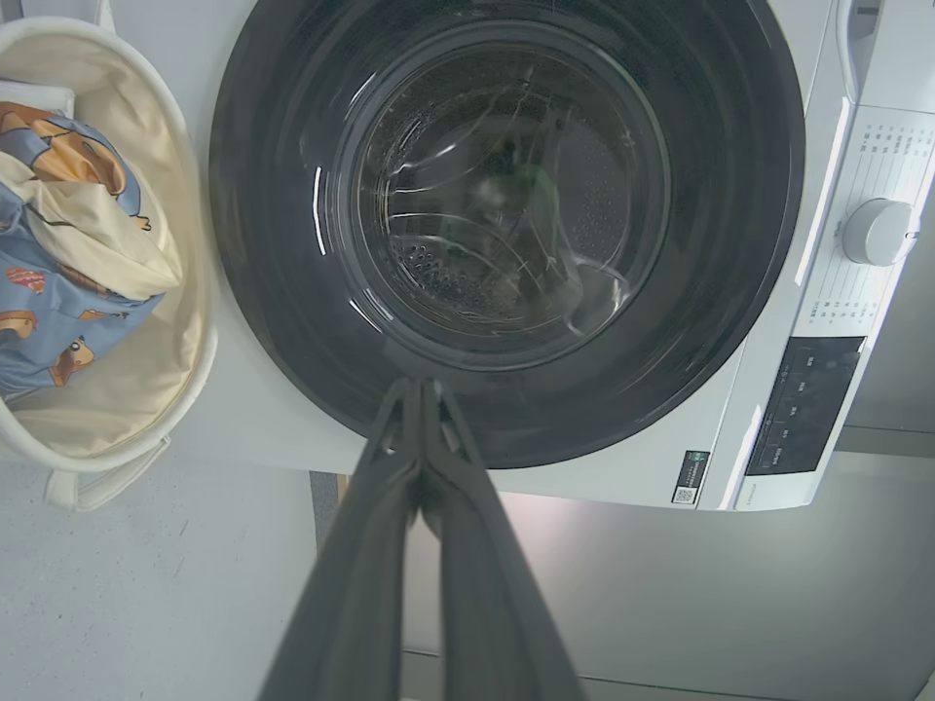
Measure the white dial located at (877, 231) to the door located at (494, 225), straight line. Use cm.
~32 centimetres
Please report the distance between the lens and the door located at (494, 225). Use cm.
It's 46 centimetres away.
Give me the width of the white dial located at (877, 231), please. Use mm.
Best guess: 56 millimetres.
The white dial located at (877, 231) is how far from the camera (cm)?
Maybe 39 centimetres.
